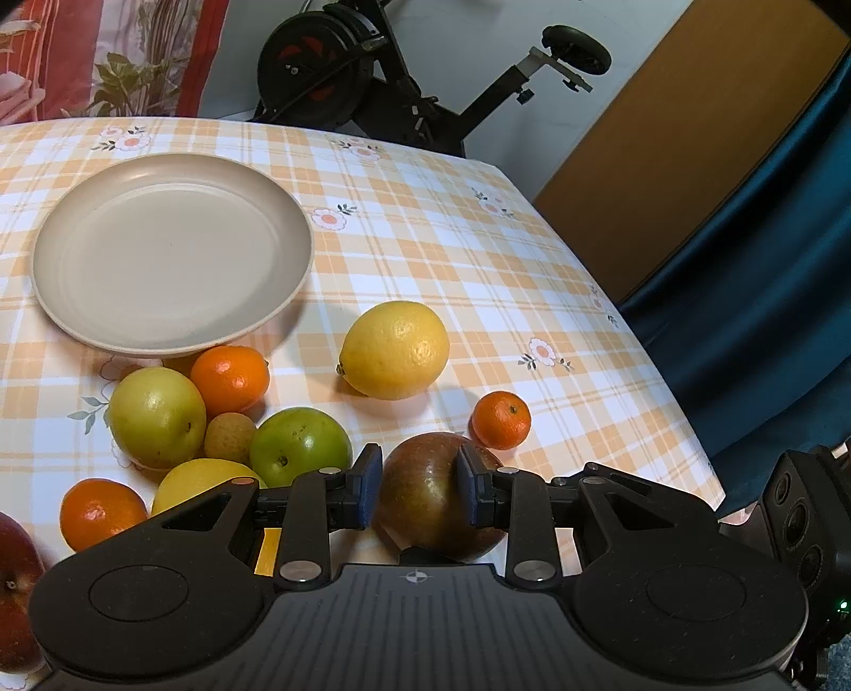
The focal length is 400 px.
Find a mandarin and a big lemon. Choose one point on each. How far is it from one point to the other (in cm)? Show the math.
Mandarin: pixel (501, 419), depth ≈ 23.9 cm
Big lemon: pixel (397, 348), depth ≈ 20.7 cm
Offset in the image plane ≈ 7.5 cm
Depth offset = 23.9 − 20.7 = 3.2 cm
Distance = √(offset in the image plane² + depth offset²) = √(7.5² + 3.2²) = 8.2 cm
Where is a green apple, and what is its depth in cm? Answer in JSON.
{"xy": [301, 444], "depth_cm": 15.9}
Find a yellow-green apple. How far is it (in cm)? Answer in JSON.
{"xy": [157, 418], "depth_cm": 13.7}
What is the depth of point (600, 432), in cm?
31.9
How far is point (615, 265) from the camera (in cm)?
81.6
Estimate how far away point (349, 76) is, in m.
1.02
